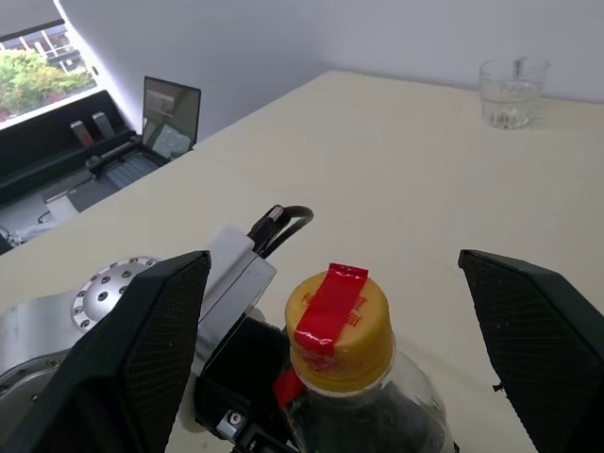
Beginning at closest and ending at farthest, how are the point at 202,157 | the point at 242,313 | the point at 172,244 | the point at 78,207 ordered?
the point at 242,313, the point at 172,244, the point at 202,157, the point at 78,207

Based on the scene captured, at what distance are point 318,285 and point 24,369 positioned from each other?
0.545ft

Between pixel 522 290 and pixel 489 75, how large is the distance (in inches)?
22.34

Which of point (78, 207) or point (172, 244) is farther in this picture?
point (78, 207)

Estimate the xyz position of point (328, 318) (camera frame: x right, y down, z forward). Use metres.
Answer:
(0.008, 0.023, 0.092)

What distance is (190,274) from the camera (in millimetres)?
88

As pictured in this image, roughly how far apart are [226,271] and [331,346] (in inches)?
2.81

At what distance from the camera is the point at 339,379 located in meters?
0.099

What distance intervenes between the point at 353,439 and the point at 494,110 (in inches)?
22.77

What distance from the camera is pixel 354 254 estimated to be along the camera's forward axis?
0.418m

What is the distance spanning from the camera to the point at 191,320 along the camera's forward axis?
8.8 centimetres

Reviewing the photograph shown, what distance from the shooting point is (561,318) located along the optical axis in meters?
0.065

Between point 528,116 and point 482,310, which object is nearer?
point 482,310

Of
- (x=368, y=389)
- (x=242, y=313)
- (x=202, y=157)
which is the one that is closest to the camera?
(x=368, y=389)

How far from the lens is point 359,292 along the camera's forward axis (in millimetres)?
96

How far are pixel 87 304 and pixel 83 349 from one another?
151 mm

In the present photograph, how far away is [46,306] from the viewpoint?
199mm

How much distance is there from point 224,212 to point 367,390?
17.86 inches

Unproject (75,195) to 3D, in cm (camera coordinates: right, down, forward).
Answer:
(-59.2, -8.4, 99.0)

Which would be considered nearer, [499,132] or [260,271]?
[260,271]

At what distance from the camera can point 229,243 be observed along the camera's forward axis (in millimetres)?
158

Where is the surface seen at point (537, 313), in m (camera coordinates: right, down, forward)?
(0.047, 0.017, 0.071)

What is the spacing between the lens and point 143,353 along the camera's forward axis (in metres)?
0.064
